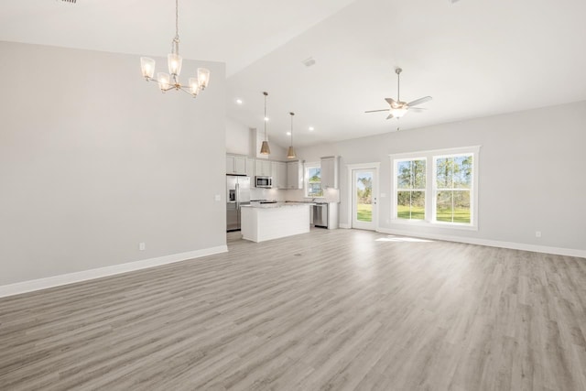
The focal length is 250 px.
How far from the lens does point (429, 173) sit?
262 inches

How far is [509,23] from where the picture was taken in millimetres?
3361

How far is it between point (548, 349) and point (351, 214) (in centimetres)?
645

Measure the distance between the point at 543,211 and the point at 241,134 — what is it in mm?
8222

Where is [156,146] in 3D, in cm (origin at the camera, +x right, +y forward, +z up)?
(-235, 428, 83)

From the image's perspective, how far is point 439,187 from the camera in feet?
21.6

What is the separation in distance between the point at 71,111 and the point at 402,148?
284 inches

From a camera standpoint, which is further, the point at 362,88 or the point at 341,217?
the point at 341,217

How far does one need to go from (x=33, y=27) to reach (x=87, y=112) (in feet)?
3.41

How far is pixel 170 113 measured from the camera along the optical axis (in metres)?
4.43

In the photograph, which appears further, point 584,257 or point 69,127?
point 584,257

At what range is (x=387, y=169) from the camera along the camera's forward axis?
7.39m

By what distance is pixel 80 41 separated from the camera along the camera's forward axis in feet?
11.3

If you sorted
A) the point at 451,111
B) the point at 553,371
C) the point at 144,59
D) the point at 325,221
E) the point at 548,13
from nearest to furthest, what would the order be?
the point at 553,371, the point at 144,59, the point at 548,13, the point at 451,111, the point at 325,221

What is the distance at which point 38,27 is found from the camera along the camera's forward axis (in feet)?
9.91

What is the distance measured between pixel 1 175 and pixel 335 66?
531 centimetres

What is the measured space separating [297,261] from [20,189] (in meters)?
4.03

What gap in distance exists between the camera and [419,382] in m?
1.67

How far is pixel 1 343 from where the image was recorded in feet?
7.06

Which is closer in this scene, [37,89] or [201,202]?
[37,89]

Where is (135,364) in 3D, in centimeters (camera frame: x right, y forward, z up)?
(-118, 185, -126)

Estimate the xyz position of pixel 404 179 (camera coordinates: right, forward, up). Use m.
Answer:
(3.23, 7.22, 0.48)

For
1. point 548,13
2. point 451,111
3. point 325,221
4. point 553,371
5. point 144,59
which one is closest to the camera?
point 553,371
